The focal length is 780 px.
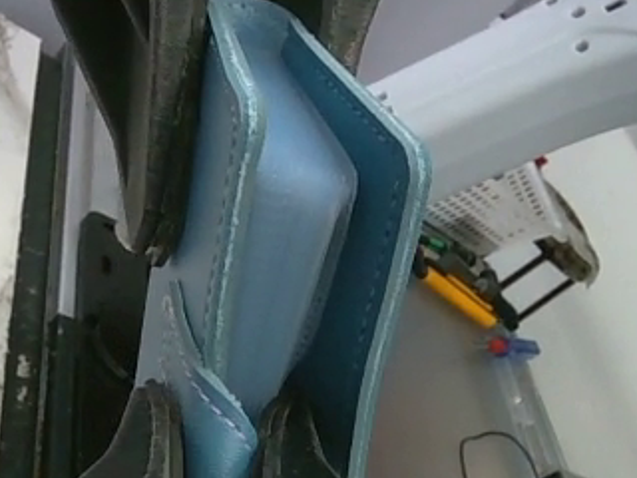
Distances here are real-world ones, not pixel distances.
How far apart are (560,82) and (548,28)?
0.026 m

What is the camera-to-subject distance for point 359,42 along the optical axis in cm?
14.9

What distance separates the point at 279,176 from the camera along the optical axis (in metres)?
0.107

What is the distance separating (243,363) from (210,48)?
2.07 inches

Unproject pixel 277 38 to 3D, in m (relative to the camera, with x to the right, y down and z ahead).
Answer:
(-0.007, -0.035, 0.141)

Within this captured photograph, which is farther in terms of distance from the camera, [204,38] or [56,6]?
[56,6]

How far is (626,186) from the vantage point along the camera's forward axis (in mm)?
2598

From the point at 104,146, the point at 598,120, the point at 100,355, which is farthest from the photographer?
the point at 104,146

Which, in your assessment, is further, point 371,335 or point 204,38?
point 204,38

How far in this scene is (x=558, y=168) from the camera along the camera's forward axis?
107.84 inches

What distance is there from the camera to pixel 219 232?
109 millimetres

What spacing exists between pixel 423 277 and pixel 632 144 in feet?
6.811

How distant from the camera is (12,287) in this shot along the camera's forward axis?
1.409 ft

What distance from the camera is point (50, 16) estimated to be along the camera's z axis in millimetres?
614

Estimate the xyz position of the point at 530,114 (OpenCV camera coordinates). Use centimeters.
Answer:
(8.9, -5.2, 34.1)

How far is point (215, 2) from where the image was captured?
139 mm

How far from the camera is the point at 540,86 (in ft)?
1.097

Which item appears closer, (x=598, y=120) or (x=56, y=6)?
(x=56, y=6)

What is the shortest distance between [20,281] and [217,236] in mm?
364

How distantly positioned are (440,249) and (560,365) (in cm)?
171.0

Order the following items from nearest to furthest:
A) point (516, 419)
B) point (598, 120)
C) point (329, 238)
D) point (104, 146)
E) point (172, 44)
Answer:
1. point (329, 238)
2. point (172, 44)
3. point (598, 120)
4. point (104, 146)
5. point (516, 419)

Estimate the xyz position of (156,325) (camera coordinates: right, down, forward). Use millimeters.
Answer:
(-31, 17, 148)

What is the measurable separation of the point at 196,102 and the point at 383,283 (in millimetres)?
48
